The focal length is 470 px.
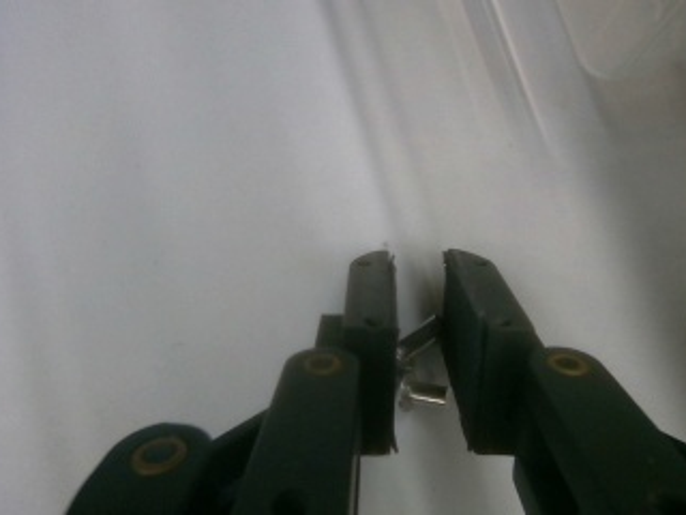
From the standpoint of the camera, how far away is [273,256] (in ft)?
0.393

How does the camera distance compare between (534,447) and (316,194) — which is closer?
(534,447)

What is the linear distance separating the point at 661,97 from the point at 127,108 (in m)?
0.140

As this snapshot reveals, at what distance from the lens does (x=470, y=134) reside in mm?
117

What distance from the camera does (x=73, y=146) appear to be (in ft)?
0.427

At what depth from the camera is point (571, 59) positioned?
0.381 ft

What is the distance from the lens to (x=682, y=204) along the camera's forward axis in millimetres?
109

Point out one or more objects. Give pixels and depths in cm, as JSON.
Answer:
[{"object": "small metal screw", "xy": [427, 398], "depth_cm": 10.1}]

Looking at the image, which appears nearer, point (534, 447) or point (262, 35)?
point (534, 447)

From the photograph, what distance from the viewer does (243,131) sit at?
12.5cm

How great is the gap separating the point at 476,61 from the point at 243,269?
0.081 metres

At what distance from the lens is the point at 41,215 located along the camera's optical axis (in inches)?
5.07

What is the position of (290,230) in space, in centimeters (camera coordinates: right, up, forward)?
(-1.3, 0.7, 12.0)

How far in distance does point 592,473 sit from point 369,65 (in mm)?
107

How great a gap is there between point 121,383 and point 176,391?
0.58 inches

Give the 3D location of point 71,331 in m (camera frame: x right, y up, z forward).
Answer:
(-0.069, -0.019, 0.124)

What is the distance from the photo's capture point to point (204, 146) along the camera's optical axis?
0.412ft

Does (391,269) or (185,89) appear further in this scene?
(185,89)
